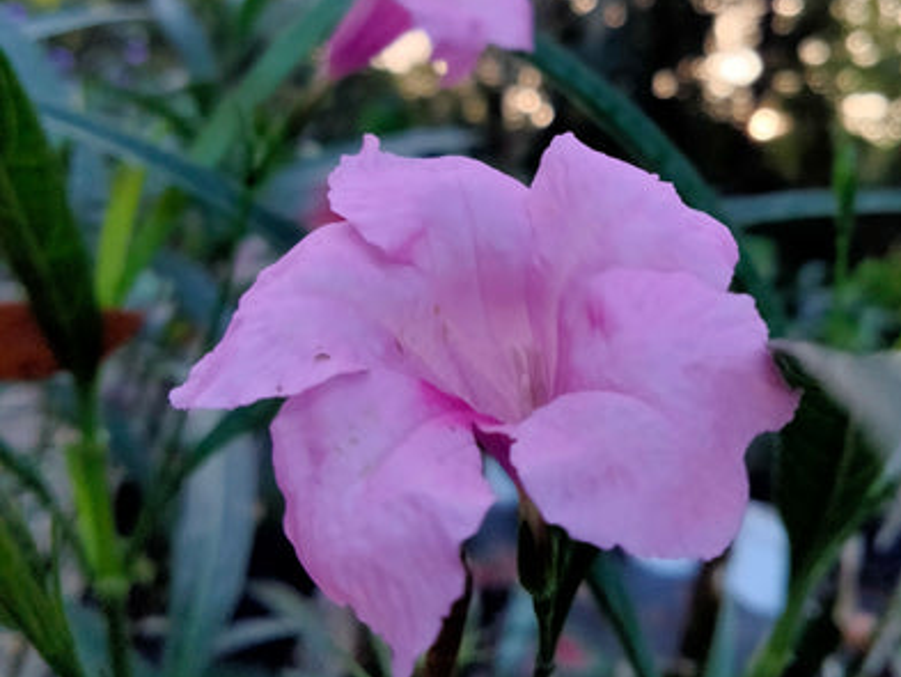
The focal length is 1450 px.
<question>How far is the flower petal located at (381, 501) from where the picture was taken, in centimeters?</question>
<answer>9.7 centimetres.</answer>
